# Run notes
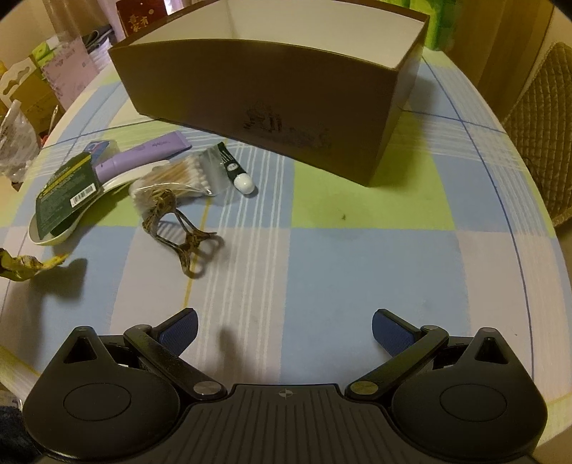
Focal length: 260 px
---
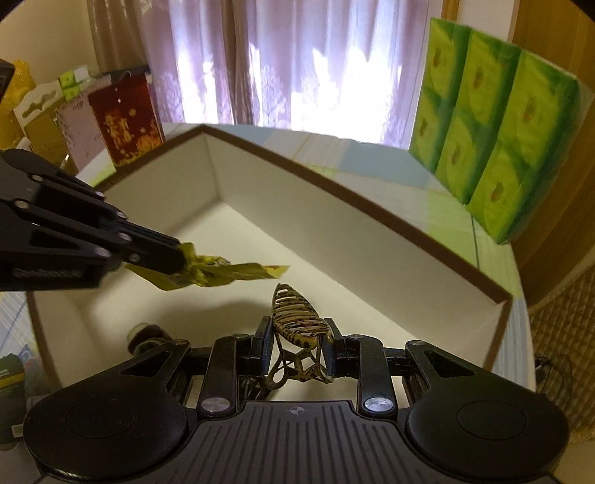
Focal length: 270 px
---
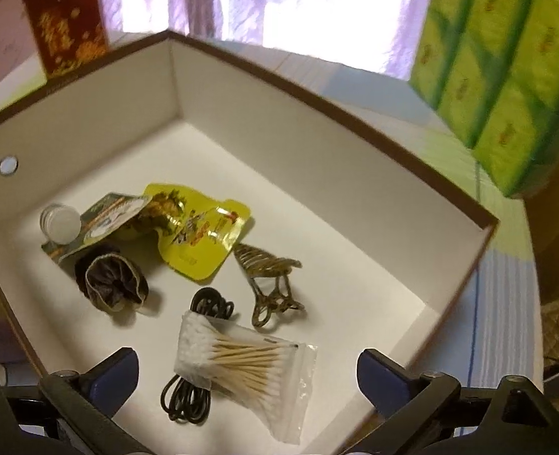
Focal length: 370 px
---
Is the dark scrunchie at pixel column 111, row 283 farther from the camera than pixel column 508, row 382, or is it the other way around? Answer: the dark scrunchie at pixel column 111, row 283
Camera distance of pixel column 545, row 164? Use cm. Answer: 35.2cm
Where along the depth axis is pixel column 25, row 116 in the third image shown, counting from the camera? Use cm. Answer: 26.4cm
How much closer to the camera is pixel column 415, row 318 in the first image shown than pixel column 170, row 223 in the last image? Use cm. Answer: 13.0cm
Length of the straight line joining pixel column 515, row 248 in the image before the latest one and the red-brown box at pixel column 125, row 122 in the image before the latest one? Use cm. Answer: 89.6cm
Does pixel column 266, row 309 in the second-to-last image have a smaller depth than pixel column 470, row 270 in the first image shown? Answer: no
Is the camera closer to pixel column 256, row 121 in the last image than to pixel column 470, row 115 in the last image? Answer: yes
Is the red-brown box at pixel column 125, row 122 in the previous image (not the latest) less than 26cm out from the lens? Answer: no
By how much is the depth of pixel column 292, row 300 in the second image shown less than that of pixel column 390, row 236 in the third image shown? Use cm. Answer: 15.6cm
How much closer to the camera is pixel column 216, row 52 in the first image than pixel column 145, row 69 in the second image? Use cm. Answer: 91.3cm
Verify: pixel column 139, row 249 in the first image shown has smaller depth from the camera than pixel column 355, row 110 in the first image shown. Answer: no
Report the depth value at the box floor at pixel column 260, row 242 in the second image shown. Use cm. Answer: 32.3cm
